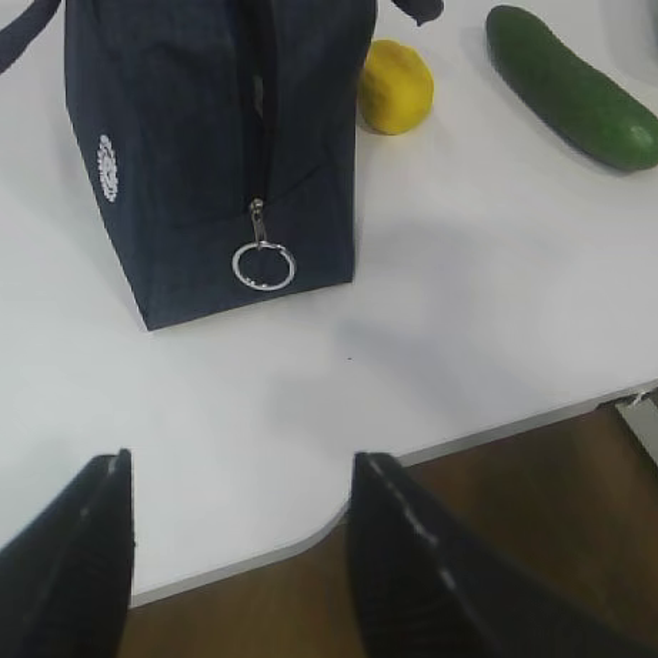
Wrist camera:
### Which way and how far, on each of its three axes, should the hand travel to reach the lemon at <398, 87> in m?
right 0.093 m; up 0.058 m; forward 0.338 m

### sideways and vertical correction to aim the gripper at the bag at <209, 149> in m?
left 0.014 m; up 0.040 m

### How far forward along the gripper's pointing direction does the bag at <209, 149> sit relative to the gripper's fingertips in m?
approximately 0.187 m

